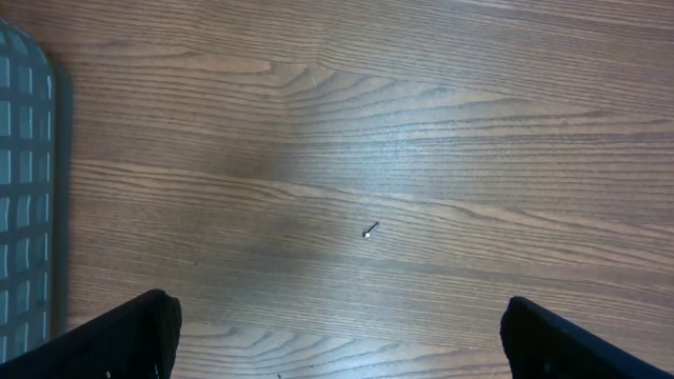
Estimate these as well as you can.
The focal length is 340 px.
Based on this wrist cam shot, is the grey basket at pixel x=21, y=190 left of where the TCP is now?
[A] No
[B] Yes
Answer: B
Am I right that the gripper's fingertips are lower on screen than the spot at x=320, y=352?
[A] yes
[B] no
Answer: B
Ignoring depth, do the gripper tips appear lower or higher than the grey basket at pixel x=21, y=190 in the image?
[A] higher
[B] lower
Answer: B
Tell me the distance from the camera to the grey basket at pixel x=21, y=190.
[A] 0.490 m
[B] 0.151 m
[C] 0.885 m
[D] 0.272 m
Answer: D
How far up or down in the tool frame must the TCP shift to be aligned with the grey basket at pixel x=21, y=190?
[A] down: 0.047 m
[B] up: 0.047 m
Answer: A
